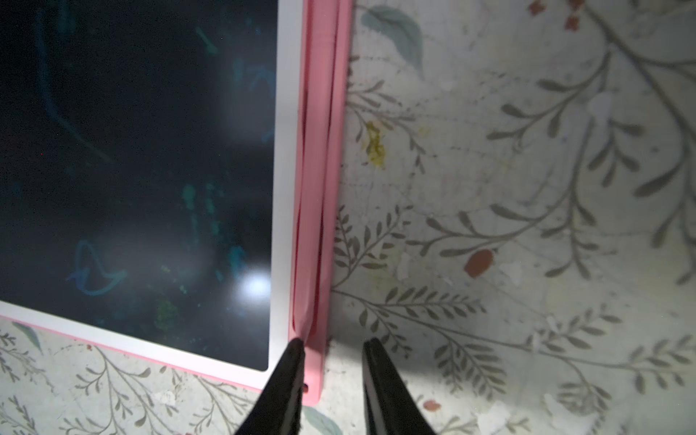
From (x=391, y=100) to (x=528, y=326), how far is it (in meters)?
0.089

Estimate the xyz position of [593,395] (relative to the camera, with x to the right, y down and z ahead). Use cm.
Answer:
(9.1, 6.0, 8.6)

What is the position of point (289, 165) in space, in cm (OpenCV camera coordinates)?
(-1.8, -1.6, 8.9)

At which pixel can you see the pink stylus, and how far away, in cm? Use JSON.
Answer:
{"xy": [316, 188], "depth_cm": 9.0}

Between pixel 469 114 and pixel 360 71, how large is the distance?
0.125ft

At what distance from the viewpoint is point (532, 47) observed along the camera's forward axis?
0.236ft

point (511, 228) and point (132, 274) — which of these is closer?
point (511, 228)

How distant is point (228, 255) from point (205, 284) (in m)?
0.019

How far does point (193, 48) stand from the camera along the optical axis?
0.087 metres

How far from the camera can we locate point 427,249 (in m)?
0.089

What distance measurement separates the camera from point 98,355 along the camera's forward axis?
137mm

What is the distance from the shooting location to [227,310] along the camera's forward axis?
0.354 ft

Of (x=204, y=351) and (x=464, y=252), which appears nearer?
(x=464, y=252)

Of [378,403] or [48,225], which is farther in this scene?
[48,225]

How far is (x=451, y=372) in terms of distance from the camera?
9.6cm

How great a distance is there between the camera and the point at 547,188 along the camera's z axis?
7.8 cm

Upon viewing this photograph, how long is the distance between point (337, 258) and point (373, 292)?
1.9 centimetres

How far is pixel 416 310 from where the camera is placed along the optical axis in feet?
0.308
